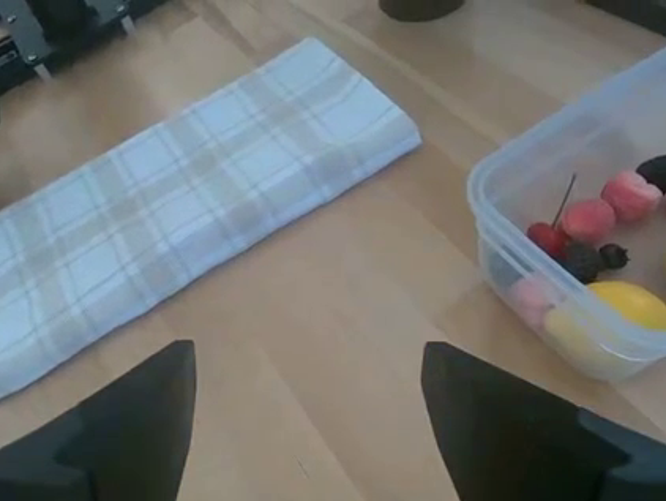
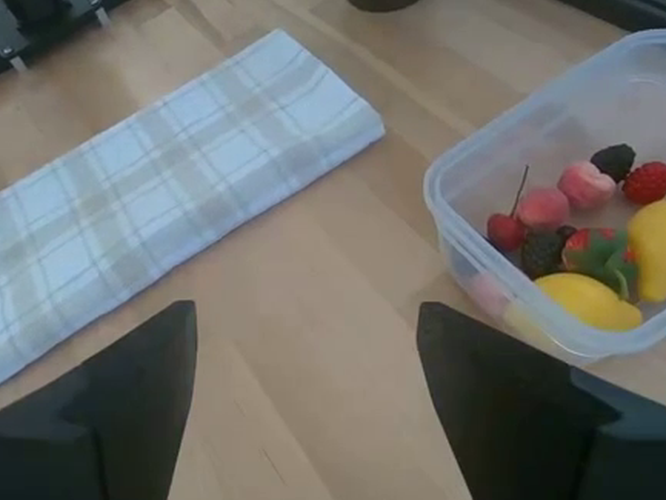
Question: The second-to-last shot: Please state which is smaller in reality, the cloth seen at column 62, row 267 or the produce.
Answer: produce

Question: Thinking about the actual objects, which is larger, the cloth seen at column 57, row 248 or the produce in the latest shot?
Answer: cloth

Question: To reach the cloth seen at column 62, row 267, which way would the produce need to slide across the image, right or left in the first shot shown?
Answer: left

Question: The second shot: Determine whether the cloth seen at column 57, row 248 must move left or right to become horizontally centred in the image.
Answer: right

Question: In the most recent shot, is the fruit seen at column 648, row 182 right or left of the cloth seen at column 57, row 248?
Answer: right

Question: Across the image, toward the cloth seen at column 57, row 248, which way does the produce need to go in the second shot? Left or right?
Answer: left

